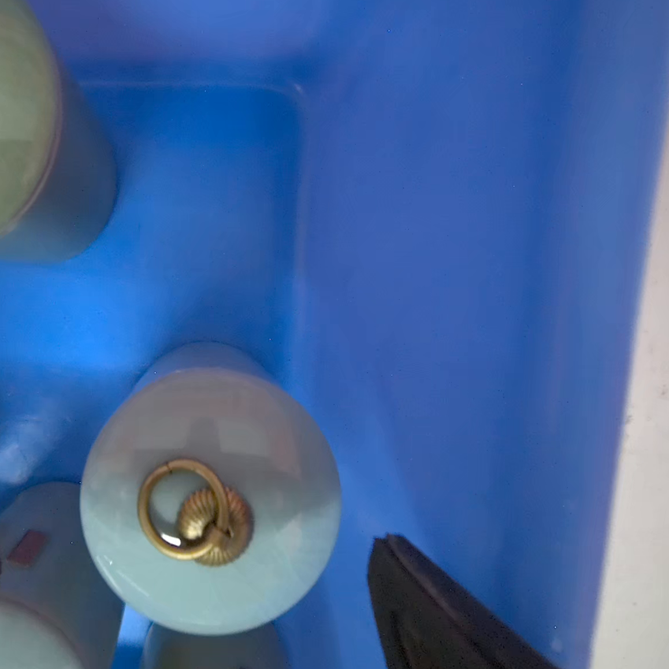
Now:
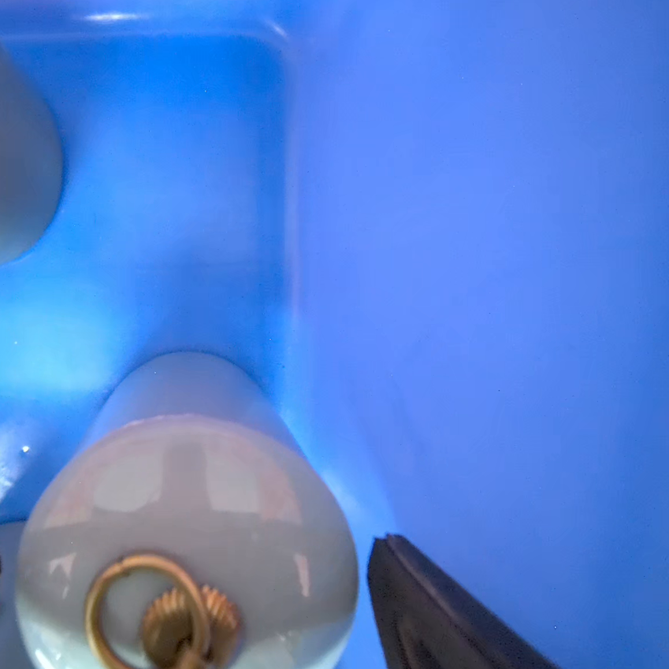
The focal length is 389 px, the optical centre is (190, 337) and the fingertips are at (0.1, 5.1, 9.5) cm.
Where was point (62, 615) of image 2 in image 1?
[120, 507]
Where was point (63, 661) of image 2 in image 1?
[116, 546]
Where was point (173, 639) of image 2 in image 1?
[202, 523]
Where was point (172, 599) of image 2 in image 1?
[202, 496]
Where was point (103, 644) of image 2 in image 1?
[151, 525]
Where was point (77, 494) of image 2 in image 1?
[130, 421]
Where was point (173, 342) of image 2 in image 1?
[196, 333]
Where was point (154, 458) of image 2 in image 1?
[191, 397]
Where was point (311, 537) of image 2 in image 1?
[304, 458]
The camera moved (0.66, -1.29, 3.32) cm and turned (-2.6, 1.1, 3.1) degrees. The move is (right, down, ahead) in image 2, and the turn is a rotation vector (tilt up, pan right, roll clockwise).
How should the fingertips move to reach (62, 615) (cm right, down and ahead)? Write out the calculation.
Same point in image 1: (120, 507)
Lens distortion: small
Without the rotation = (120, 507) rotated by (2.6, -1.1, -3.1) degrees = (122, 491)
Shift in y = 491 - 615 = -124 px
Pixels from centre = 491 - 337 = 154 px
Depth = (focal length × move down - pixels from centre × move ahead) / shift = (389 × (-1.29) - 154 × 3.32) / (-124) = (-501.81 - 511.28) / (-124) = -1013.09 / (-124) = 8.2 cm
Right of the camera ≈ -2.7 cm
Down from the camera ≈ 5.4 cm
Offset = (right, down, depth) - fingertips = (-2.7, 5.4, 8.2) - (0.1, 5.1, 9.5) = (-2.8, 0.3, -1.3) cm
Would the fingertips close on that exact spot? maybe
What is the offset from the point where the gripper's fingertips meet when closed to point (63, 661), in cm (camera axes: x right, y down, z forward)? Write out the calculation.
Same point in image 1: (116, 546)
Lens distortion: small
Without the rotation = (116, 546) rotated by (2.6, -1.1, -3.1) degrees = (121, 528)
Shift in y = 528 - 661 = -133 px
Pixels from centre = 528 - 337 = 191 px
Depth = (focal length × move down - pixels from centre × move ahead) / shift = (389 × (-1.29) - 191 × 3.32) / (-133) = (-501.81 - 634.12) / (-133) = -1135.93 / (-133) = 8.5 cm
Right of the camera ≈ -2.8 cm
Down from the camera ≈ 6.6 cm
Offset = (right, down, depth) - fingertips = (-2.8, 6.6, 8.5) - (0.1, 5.1, 9.5) = (-2.9, 1.5, -1.0) cm
Would the fingertips close on that exact spot? maybe
